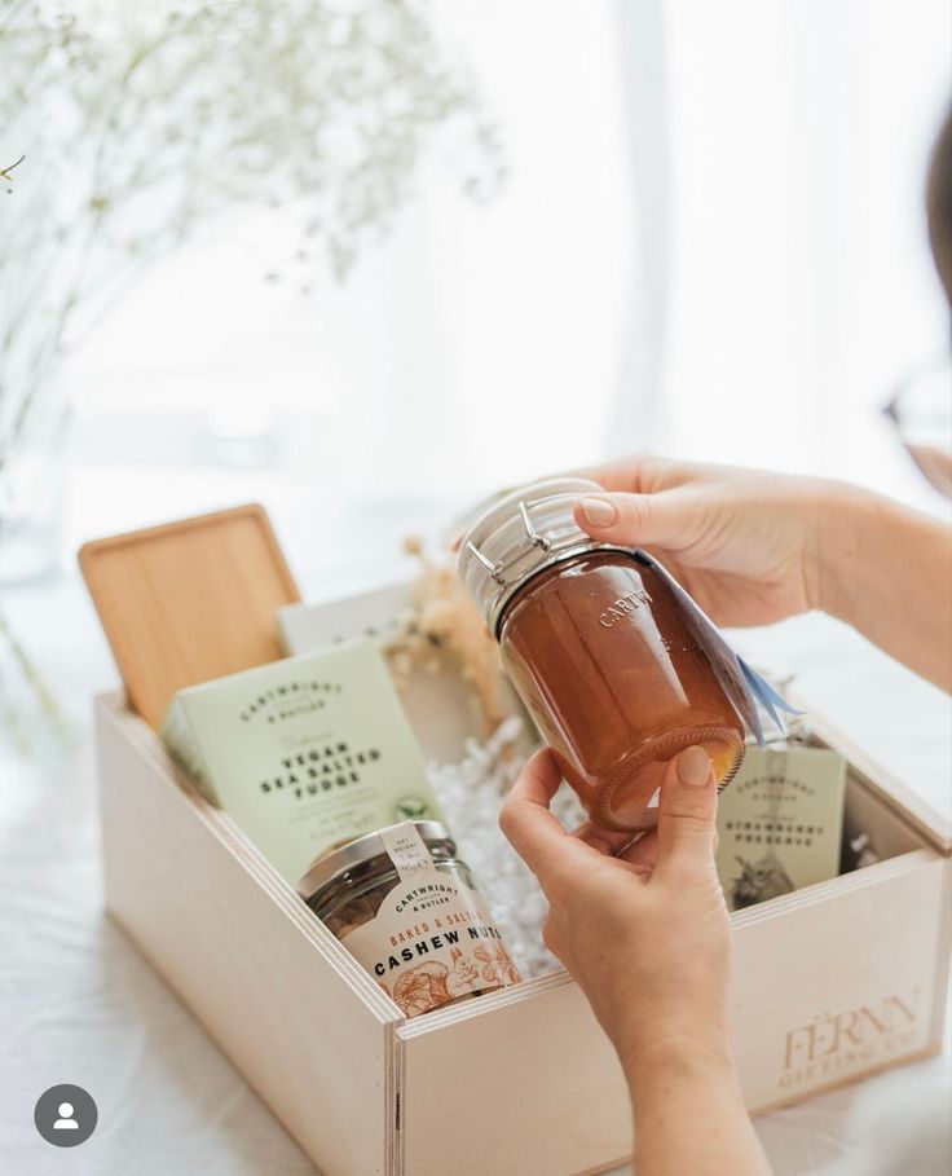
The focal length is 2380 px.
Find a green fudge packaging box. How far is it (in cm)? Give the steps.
Pixel: (304, 752)
Edge pixels: (162, 729), (426, 775)
Size in pixels = √((426 − 162)² + (775 − 729)²) = 268 px
Real size ≈ 11.6 cm
Distance from the camera = focal length × real size ÷ size in pixels = 2380 × 11.6 ÷ 268 = 103.0 cm
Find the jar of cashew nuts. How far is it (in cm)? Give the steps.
Pixel: (411, 916)
Edge pixels: (339, 849), (494, 989)
Size in pixels = √((494 − 339)² + (989 − 849)²) = 209 px
Real size ≈ 8.1 cm
Distance from the camera = focal length × real size ÷ size in pixels = 2380 × 8.1 ÷ 209 = 92.2 cm
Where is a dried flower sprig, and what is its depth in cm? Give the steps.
Pixel: (449, 637)
Edge pixels: (405, 544), (498, 725)
Size in pixels = √((498 − 405)² + (725 − 544)²) = 203 px
Real size ≈ 9.8 cm
Distance from the camera = focal length × real size ÷ size in pixels = 2380 × 9.8 ÷ 203 = 114.9 cm
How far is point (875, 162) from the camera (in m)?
1.521
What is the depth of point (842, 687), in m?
1.242
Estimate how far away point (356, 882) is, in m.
0.922
